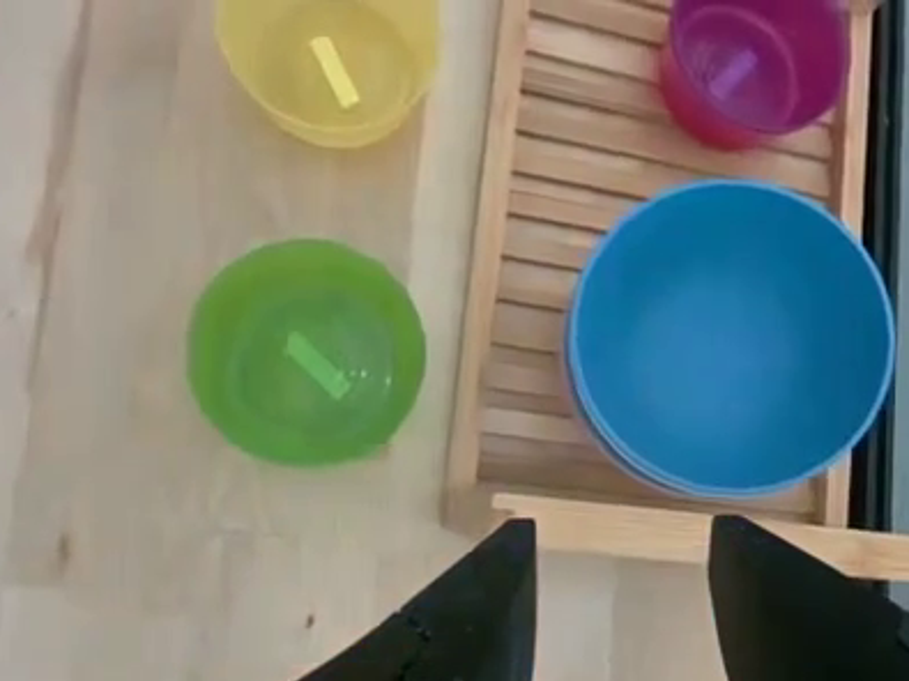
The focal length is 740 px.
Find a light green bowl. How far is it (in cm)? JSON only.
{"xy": [307, 348], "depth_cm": 42.4}
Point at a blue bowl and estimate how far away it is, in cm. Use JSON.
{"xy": [732, 311], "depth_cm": 39.6}
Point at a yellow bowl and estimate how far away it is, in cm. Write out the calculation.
Location: (332, 58)
Edges: (235, 73), (433, 73)
Span in the image = 433 − 235 = 198 px
Physical span ≈ 10.9 cm
Distance = focal length × physical span / span in the image = 740 × 10.9 / 198 = 40.7 cm
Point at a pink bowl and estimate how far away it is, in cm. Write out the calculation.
Location: (753, 60)
Edges: (661, 74), (845, 74)
Span in the image = 845 − 661 = 184 px
Physical span ≈ 12.1 cm
Distance = focal length × physical span / span in the image = 740 × 12.1 / 184 = 48.7 cm
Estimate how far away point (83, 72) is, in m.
0.410
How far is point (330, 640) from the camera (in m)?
0.414
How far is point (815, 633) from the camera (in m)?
0.071
